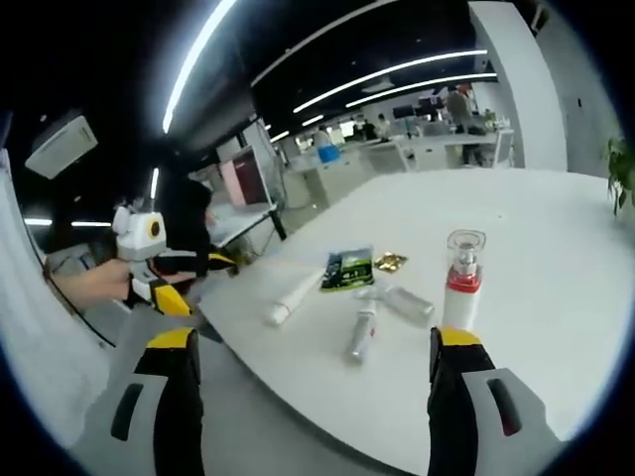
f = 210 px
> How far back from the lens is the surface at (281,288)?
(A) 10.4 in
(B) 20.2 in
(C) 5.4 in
B
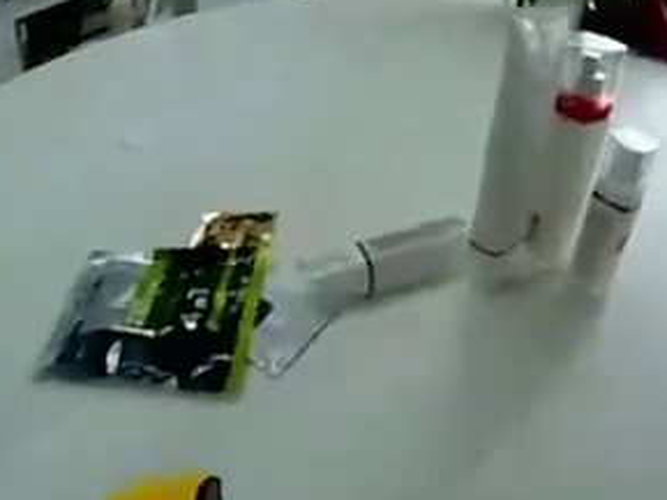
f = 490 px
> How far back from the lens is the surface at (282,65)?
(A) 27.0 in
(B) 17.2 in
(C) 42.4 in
A
